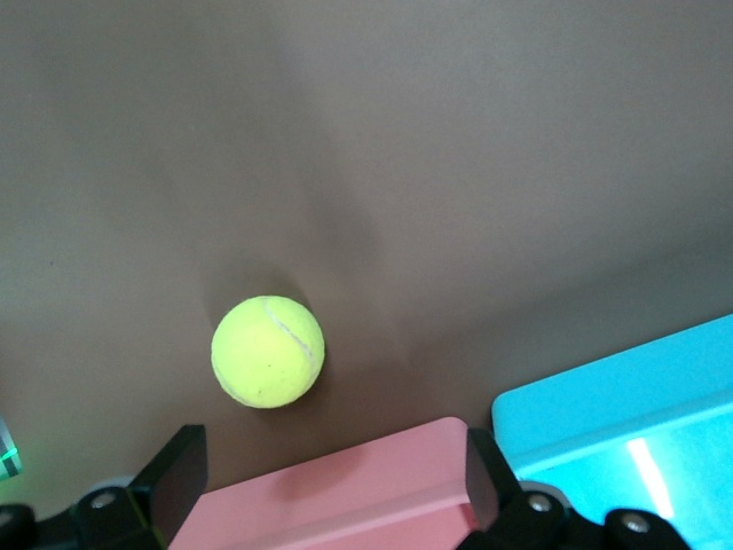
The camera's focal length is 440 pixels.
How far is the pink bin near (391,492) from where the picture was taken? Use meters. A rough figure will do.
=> 0.21 meters
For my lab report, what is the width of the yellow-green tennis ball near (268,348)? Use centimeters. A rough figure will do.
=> 6 centimeters
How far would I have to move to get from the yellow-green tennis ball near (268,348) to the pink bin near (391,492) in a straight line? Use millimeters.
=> 98 millimeters
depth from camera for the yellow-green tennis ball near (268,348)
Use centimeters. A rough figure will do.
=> 25 centimeters
